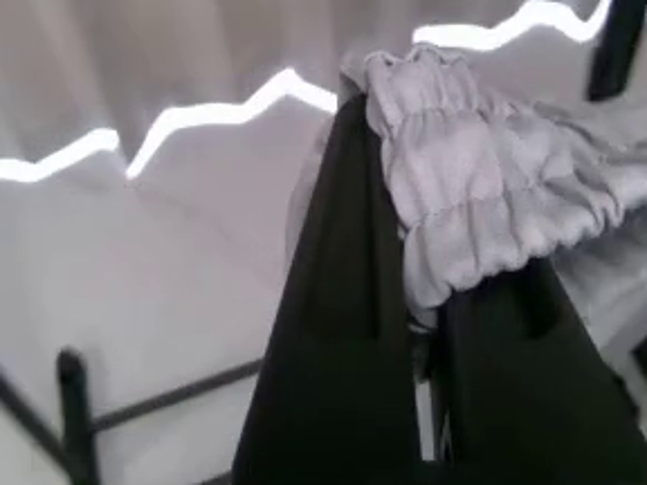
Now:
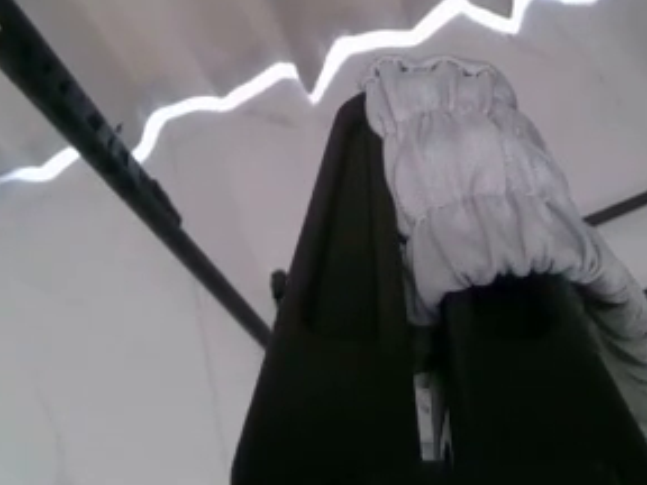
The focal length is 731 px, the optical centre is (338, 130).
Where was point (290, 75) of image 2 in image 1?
[109, 145]
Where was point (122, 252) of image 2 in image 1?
out of view
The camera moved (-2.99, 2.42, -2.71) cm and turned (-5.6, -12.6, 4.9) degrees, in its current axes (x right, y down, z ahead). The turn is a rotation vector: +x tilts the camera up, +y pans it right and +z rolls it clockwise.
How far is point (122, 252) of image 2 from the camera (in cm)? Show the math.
Same point in image 1: out of view, so can't triangulate
Estimated depth ≈ 135.6 cm
